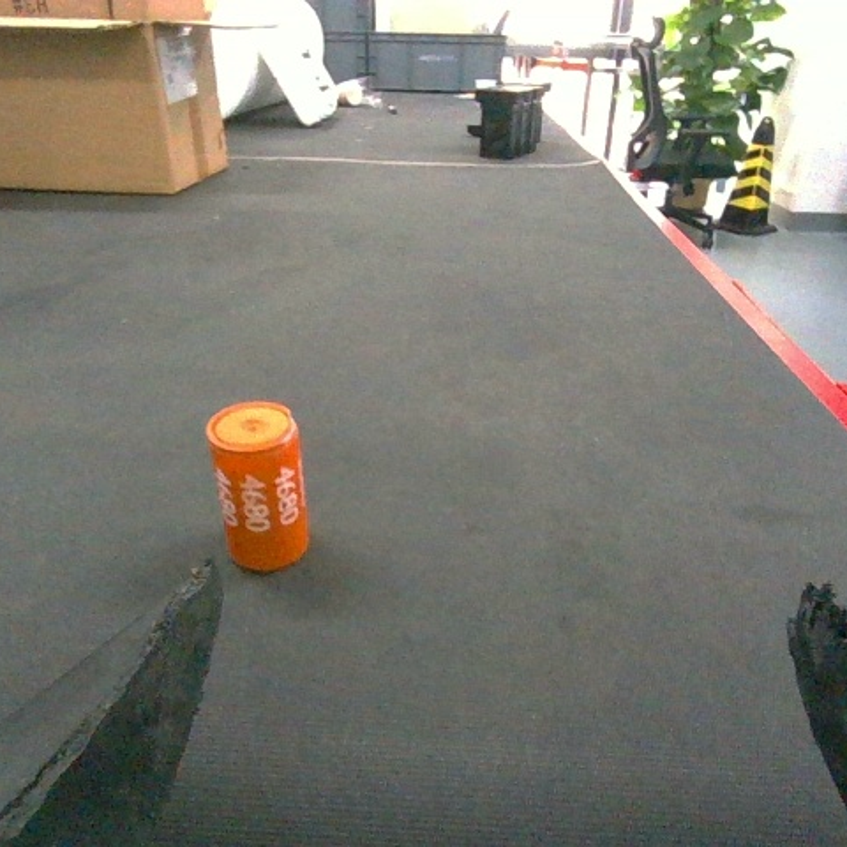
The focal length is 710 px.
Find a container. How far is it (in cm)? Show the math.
Location: (253, 436)
Edges: (247, 402), (277, 569)
Apparent span = √((277 - 247)² + (569 - 402)²) = 170 px
Actual span ≈ 9.1 cm
Depth = focal length · actual span / apparent span = 710 · 9.1 / 170 = 38.0 cm
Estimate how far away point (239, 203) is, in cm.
113.0
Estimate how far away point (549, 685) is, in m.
0.33
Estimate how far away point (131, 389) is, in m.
0.57
